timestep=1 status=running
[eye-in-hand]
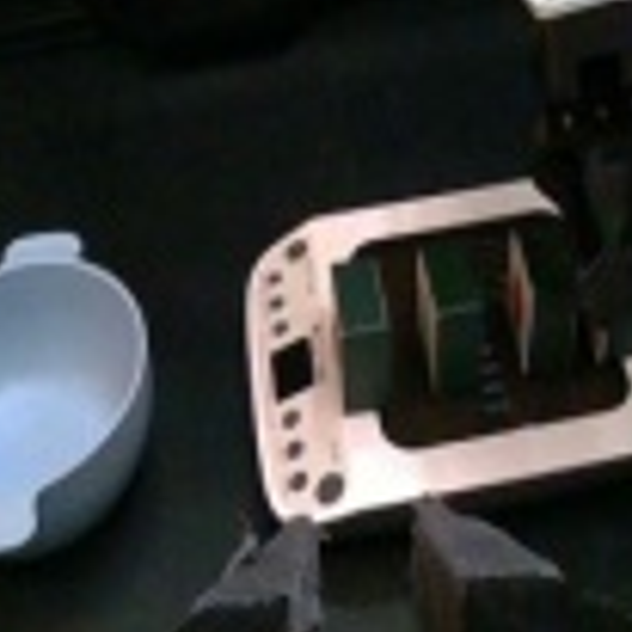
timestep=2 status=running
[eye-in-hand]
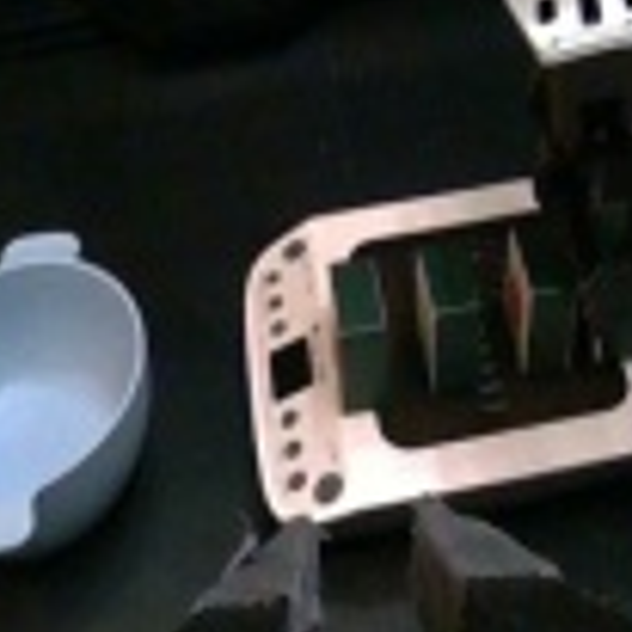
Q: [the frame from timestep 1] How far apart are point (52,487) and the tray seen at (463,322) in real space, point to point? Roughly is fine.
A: 18 cm
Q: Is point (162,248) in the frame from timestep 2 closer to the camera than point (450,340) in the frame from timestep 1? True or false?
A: false
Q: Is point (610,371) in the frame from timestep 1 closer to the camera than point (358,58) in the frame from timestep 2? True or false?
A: true
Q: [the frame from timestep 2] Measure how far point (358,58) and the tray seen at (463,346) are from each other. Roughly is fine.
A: 26 cm
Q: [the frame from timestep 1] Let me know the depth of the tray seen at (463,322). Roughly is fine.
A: 41 cm
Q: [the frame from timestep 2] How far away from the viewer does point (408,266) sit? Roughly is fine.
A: 46 cm
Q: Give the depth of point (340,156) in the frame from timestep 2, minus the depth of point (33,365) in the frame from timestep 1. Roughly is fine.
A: 11 cm
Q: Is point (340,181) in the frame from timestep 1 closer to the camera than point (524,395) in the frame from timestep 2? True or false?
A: false
